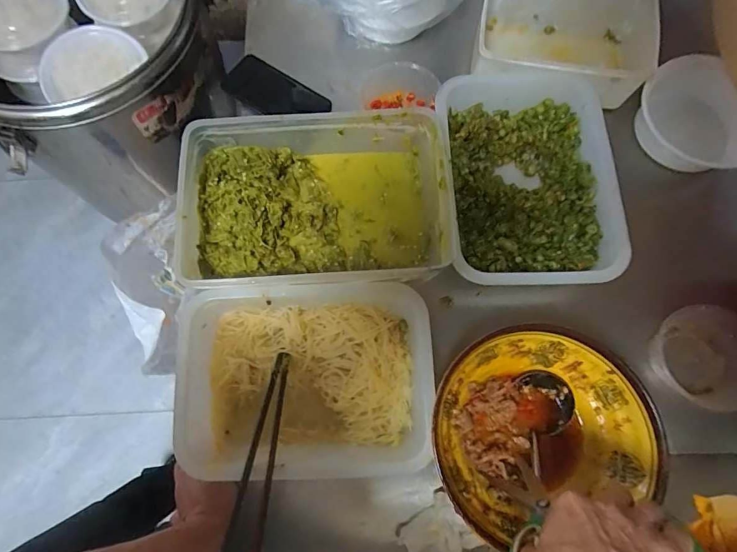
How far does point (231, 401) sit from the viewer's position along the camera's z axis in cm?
49.4

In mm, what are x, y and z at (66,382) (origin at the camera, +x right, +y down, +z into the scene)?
(-946, 334, 1207)

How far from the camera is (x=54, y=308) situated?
1241 mm

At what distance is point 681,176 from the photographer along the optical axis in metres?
0.642

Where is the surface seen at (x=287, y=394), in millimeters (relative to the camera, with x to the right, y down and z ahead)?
(-101, 147, 503)

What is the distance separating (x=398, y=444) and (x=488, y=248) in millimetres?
259

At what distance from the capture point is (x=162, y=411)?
1.199 meters

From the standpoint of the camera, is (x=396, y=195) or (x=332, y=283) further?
(x=396, y=195)

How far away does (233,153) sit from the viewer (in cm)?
53.9

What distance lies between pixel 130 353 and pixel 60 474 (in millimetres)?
402

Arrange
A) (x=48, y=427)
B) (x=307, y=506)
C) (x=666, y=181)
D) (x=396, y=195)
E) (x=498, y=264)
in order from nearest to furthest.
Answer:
1. (x=498, y=264)
2. (x=396, y=195)
3. (x=666, y=181)
4. (x=307, y=506)
5. (x=48, y=427)

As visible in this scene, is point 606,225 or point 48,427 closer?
point 606,225

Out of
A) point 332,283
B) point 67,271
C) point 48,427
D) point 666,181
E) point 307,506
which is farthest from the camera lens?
point 67,271

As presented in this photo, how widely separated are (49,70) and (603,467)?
1.000m

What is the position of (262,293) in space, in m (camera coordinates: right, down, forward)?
(-0.124, 0.021, 0.466)

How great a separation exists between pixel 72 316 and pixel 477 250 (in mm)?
1295

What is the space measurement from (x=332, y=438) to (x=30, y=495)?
4.032 ft

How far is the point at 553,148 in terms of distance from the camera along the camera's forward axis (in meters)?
0.599

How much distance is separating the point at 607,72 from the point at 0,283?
169.0cm

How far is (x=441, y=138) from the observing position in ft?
1.701

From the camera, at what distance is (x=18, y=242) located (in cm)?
134.8

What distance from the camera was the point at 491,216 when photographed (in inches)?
21.50

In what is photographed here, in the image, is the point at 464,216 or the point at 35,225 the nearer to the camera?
the point at 464,216
